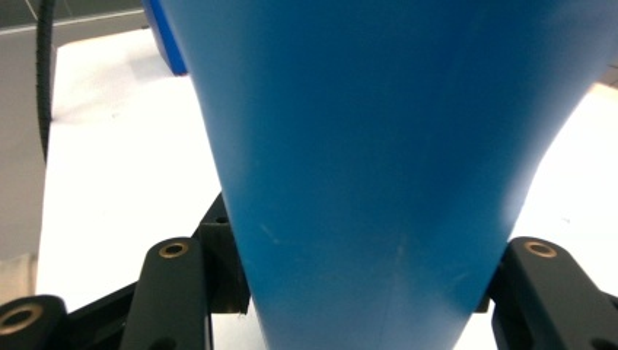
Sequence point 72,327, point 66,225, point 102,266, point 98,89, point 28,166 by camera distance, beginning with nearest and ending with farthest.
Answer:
1. point 72,327
2. point 102,266
3. point 66,225
4. point 98,89
5. point 28,166

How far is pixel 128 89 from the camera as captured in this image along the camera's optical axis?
0.383 meters

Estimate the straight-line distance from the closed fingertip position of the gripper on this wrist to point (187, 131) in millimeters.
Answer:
239

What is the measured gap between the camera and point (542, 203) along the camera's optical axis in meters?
0.223

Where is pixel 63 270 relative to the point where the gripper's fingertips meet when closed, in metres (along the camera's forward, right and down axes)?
(0.087, -0.164, 0.054)

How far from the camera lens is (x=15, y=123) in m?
1.441

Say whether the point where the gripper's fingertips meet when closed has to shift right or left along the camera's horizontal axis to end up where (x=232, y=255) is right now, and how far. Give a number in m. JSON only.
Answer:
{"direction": "left", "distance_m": 0.028}

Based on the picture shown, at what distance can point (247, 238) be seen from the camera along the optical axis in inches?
2.39

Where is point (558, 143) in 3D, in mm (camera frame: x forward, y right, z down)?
(272, 217, -27)

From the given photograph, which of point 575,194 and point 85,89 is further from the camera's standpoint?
point 85,89

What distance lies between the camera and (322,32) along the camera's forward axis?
3.5cm

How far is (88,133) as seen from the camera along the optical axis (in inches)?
12.42

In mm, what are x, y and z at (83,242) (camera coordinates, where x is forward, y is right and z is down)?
(215, -153, 47)

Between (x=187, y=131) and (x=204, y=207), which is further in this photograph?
(x=187, y=131)

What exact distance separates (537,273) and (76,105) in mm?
441

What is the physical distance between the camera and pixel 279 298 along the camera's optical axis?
0.220 feet

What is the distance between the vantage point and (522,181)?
1.93 inches

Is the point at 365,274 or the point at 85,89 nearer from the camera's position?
the point at 365,274

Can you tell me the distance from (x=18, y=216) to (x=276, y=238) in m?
1.335

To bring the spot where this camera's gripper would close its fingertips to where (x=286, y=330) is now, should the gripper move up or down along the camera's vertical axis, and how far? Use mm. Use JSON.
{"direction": "down", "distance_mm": 30}

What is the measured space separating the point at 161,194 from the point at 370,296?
22.4cm

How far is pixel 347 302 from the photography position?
0.205 ft

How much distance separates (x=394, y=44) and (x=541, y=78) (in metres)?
0.019

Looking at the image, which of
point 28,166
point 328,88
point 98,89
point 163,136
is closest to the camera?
point 328,88

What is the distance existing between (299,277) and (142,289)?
0.030 m

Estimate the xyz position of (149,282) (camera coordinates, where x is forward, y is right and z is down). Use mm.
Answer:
(62, -31, 21)

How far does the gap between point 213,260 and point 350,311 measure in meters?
0.036
